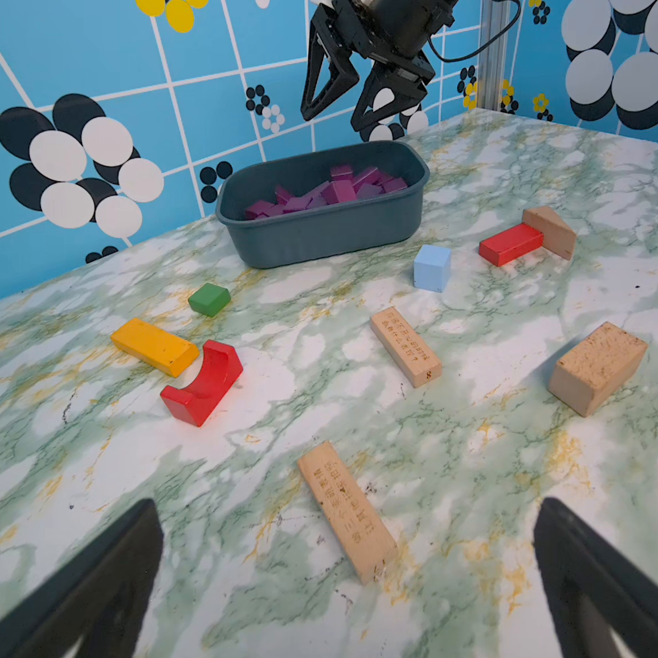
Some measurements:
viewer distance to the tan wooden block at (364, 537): 211mm
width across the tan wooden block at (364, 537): 24mm
